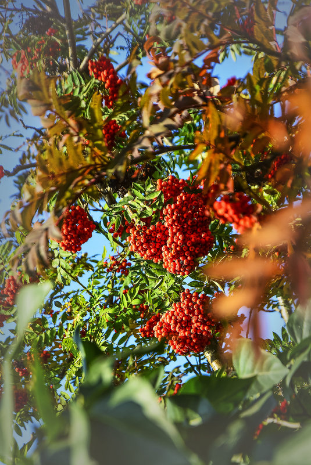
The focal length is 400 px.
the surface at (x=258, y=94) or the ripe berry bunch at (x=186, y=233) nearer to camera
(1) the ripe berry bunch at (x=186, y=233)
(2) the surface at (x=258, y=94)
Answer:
2
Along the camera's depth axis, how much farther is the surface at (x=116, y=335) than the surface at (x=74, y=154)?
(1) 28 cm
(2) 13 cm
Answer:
1
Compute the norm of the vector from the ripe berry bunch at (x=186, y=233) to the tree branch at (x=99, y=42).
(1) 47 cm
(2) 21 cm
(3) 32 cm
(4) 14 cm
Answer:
1
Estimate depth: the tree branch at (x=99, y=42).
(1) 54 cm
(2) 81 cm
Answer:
2
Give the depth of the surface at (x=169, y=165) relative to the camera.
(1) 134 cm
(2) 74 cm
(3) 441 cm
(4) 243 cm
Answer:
2
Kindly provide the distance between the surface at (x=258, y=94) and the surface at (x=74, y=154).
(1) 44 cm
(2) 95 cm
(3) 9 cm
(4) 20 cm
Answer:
4
